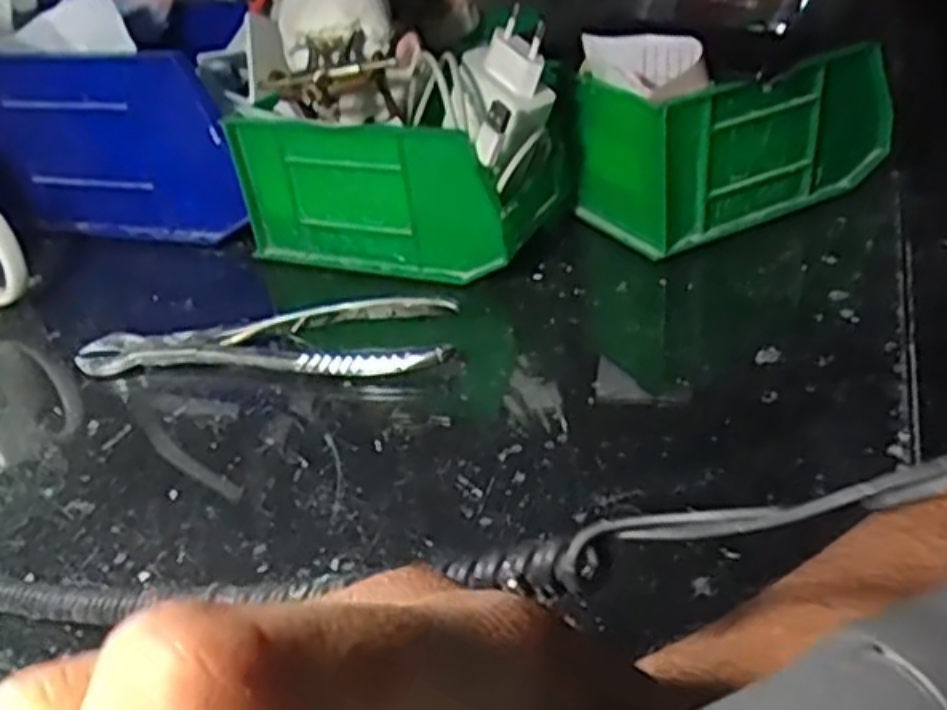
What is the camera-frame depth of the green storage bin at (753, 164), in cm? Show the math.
Opposite edges: (577, 170), (892, 139)
True span across the view: about 18.2 cm
Span in pixels = sqrt((892 - 577)^2 + (170 - 139)^2) = 317 px
Focal length: about 930 px
Distance from the camera = focal length * true span / span in pixels = 930 * 18.2 / 317 = 53.4 cm
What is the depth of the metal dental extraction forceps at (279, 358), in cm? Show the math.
Opposite edges: (77, 351), (456, 312)
True span across the view: about 19.2 cm
Span in pixels = sqrt((456 - 77)^2 + (351 - 312)^2) = 381 px
Distance from the camera = focal length * true span / span in pixels = 930 * 19.2 / 381 = 46.9 cm
